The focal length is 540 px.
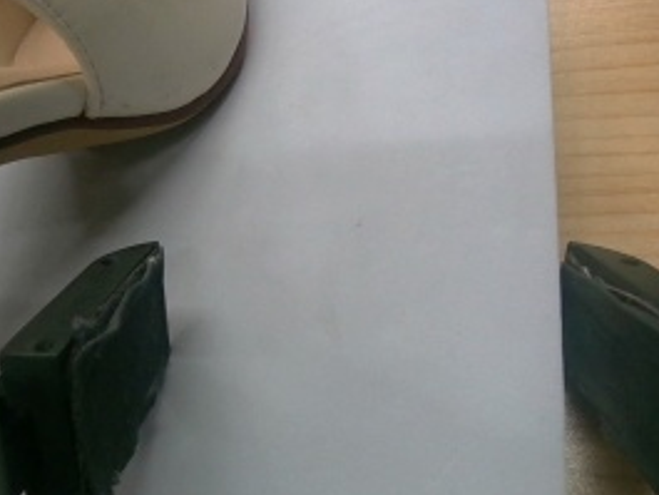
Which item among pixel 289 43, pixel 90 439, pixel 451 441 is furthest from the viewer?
pixel 289 43

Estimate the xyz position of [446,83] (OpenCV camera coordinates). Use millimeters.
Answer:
(27, -38, 124)

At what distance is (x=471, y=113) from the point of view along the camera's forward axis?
0.118 metres

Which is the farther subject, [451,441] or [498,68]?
[498,68]

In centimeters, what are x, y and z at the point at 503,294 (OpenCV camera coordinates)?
(3.0, 0.8, 9.6)

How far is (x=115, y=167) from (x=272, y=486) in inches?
3.41

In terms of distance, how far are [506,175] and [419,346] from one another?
39 millimetres

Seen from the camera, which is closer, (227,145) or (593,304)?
(593,304)

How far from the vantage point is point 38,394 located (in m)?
0.060

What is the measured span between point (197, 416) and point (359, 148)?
2.58 inches

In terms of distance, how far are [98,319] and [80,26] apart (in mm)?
57

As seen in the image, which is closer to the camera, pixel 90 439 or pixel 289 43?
pixel 90 439

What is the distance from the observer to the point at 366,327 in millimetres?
97

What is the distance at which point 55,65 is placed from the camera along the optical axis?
0.328 feet

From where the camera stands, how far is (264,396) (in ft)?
0.311

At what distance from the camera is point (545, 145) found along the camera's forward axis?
0.356 feet

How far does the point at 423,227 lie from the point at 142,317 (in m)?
0.055

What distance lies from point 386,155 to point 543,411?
6.0 cm

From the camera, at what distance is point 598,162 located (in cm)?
12.3

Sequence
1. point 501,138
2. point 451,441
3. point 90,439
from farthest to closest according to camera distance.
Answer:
1. point 501,138
2. point 451,441
3. point 90,439

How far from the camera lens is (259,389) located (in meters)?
0.096

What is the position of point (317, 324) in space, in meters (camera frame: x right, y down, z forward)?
(-0.002, 0.014, 0.100)

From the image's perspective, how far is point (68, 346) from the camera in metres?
0.062
